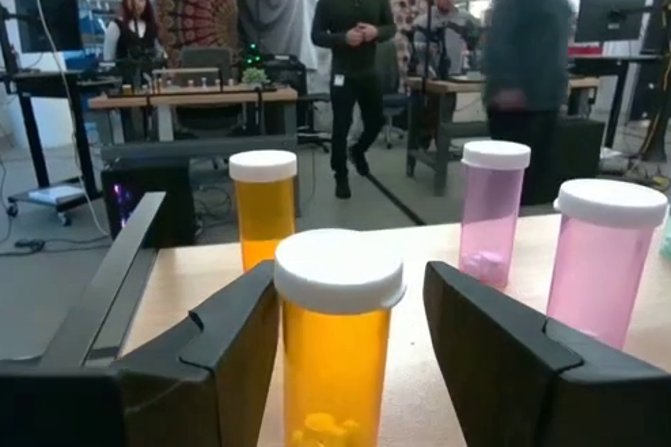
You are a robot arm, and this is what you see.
Report fingertip-to-pink bottle at <611, 209> range. Roughly is fine. Say it as you would aloud. Answer: seven centimetres
From the wrist camera view, how far is the orange medicine bottle at <340, 288> from the fingertips? Roughly is fine. Say it as you would aloud. Answer: three centimetres
